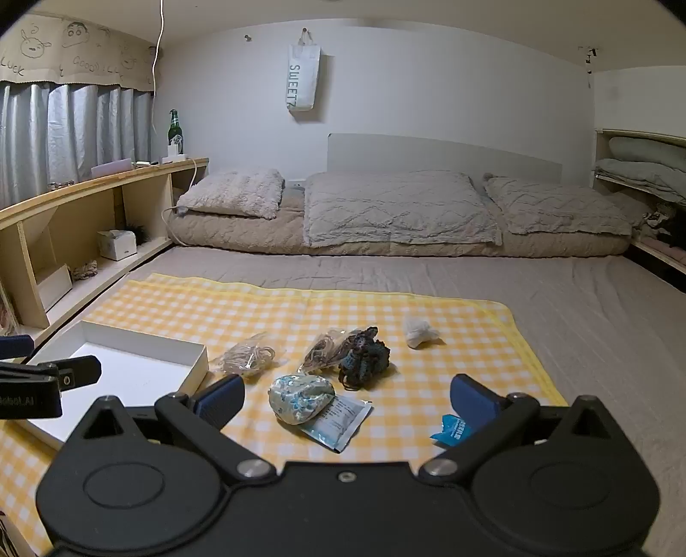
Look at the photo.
What's the depth of pixel (418, 119) in this frame? [inches] Reply in plain English.
Answer:
Relative to the camera, pixel (418, 119) sits at a depth of 47.6 in.
What's the depth of pixel (431, 384) in this frame? [inches] Reply in plain English.
Answer:
Relative to the camera, pixel (431, 384) sits at a depth of 19.2 in.
What's the depth of pixel (323, 467) in this frame? [inches] Reply in plain English.
Answer:
Relative to the camera, pixel (323, 467) sits at a depth of 2.2 in.
